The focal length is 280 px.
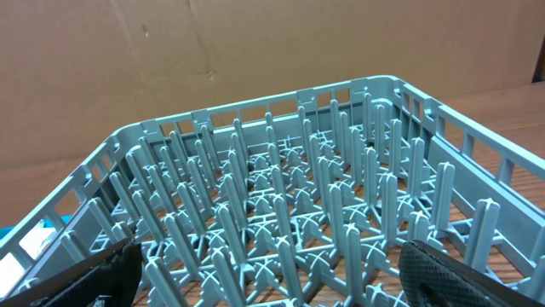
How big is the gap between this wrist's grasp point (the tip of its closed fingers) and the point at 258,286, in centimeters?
19.6

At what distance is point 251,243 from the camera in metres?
0.33

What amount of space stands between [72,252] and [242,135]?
28.5cm

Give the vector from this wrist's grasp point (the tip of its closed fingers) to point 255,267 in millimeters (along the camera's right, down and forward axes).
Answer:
(-14, 82, 186)

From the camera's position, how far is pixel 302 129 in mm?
486

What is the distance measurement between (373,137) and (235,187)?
0.27 meters

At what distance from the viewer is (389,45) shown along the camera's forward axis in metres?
0.54

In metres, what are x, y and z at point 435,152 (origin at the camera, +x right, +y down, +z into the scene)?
(0.210, 0.000, 0.347)

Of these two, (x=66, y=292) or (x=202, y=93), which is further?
(x=202, y=93)

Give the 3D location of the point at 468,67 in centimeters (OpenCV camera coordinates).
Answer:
(40.4, -17.2, 55.6)

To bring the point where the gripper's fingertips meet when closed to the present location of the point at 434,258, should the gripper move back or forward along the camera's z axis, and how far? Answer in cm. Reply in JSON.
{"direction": "back", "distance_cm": 1.9}

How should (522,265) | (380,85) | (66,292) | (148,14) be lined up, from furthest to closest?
(148,14)
(380,85)
(522,265)
(66,292)

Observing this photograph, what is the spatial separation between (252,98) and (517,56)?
21.13 inches

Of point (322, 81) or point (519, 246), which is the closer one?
point (519, 246)

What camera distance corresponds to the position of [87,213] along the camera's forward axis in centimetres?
35.6

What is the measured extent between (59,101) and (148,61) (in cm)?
23.7

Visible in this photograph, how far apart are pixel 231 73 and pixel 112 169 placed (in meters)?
0.29

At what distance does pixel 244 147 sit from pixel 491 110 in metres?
0.46

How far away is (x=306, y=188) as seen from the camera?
0.39 m

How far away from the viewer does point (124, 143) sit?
48.2 centimetres

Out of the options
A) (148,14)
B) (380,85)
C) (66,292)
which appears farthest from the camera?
(148,14)

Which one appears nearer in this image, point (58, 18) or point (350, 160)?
point (350, 160)

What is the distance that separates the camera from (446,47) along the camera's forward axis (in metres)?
0.54

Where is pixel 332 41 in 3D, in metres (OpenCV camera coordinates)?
(0.122, -0.216, 0.536)

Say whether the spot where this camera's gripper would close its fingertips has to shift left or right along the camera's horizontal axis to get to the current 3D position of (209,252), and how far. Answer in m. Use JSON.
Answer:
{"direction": "left", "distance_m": 0.071}

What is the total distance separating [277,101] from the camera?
478mm

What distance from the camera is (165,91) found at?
1.939 feet
